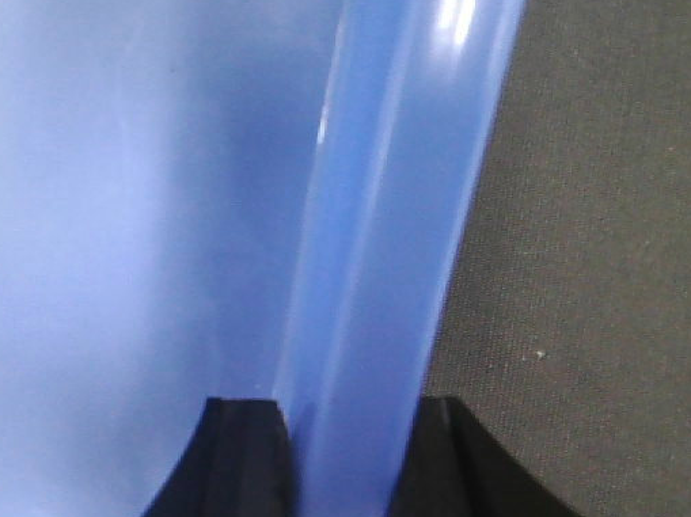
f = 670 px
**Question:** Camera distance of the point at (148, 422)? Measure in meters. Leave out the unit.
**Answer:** 0.154

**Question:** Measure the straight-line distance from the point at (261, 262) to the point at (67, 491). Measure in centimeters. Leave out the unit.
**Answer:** 6.9

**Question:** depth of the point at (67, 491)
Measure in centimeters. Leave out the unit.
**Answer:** 15.3

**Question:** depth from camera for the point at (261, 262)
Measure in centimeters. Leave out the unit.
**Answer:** 15.1

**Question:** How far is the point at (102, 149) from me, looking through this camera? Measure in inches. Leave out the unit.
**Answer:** 5.5

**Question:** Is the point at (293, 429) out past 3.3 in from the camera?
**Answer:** yes

